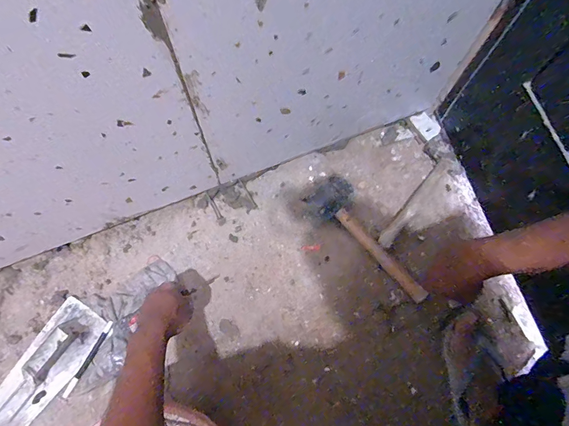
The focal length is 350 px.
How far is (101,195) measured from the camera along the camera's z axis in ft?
1.947

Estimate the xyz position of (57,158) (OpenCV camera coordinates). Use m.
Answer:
(-0.314, -0.074, 0.474)

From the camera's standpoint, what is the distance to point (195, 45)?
1.324ft

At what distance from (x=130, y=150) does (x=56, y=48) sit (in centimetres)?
19.1

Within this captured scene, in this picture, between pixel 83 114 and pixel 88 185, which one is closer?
pixel 83 114

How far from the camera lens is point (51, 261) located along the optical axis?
708 mm

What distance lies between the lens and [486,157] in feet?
2.287

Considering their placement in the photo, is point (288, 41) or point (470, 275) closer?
point (288, 41)

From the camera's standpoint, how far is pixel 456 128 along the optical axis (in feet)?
2.454

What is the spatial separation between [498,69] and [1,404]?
105.7 cm

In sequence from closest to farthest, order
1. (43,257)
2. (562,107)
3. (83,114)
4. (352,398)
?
(83,114), (562,107), (352,398), (43,257)

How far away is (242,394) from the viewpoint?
63.0 cm

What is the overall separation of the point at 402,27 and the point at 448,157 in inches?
14.08

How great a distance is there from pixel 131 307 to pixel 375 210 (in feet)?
1.799

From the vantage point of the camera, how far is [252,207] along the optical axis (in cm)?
75.8

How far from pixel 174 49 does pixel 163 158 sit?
0.207 m

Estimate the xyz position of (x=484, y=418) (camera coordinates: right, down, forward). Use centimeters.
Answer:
(34.2, 35.5, 59.4)

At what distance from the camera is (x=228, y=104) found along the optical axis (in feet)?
1.703

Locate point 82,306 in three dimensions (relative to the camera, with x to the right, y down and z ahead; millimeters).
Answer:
(-401, 187, 672)

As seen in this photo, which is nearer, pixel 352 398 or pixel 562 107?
pixel 562 107

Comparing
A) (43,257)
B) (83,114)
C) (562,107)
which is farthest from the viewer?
(43,257)

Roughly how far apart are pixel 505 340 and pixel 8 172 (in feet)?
2.847

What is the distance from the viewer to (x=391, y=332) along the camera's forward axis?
674 millimetres
